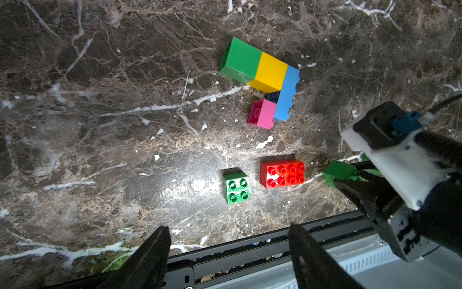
Question: With scissors working up from the picture's bottom, which of the blue brick at (292, 74) or the studs-up green brick at (234, 181) do they reach first?
[A] the blue brick
[B] the studs-up green brick
Answer: [B] the studs-up green brick

Question: If this image were spun half a turn, would the gripper appear left of the blue brick at (292, 74)?
[A] no
[B] yes
Answer: [A] no

